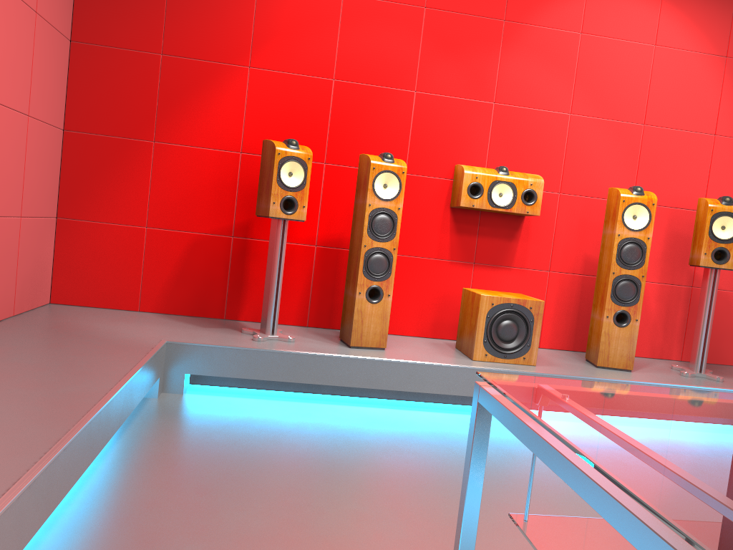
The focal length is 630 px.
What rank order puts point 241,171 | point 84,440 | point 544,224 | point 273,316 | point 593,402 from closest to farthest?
point 593,402 → point 84,440 → point 273,316 → point 241,171 → point 544,224

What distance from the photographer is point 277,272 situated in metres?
3.33

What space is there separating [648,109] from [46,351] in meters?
3.70

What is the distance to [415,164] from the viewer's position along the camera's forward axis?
390cm

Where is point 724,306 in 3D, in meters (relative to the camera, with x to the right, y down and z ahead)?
(2.40, 0.21, 4.25)

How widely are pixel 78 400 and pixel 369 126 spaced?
96.0 inches

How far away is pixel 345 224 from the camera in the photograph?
3871mm

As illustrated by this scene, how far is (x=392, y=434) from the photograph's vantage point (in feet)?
9.20

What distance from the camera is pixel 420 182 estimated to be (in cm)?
391

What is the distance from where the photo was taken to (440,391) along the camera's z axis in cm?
321

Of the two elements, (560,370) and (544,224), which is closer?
(560,370)

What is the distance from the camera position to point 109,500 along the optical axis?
74.2 inches

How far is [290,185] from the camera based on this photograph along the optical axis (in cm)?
327

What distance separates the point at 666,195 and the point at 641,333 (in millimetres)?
915

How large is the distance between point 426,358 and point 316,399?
0.61 m

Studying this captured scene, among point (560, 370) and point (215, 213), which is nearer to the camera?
point (560, 370)

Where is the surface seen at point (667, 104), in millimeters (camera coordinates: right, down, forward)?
(1931, -1091, 4072)

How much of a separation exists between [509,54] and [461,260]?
130 cm

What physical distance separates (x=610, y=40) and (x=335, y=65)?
1.74m

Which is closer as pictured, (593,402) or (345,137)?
(593,402)

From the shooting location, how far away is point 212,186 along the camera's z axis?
12.3 ft

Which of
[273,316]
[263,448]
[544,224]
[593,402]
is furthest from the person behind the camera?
[544,224]

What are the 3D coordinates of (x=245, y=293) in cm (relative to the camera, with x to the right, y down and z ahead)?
(-73, 11, 383)
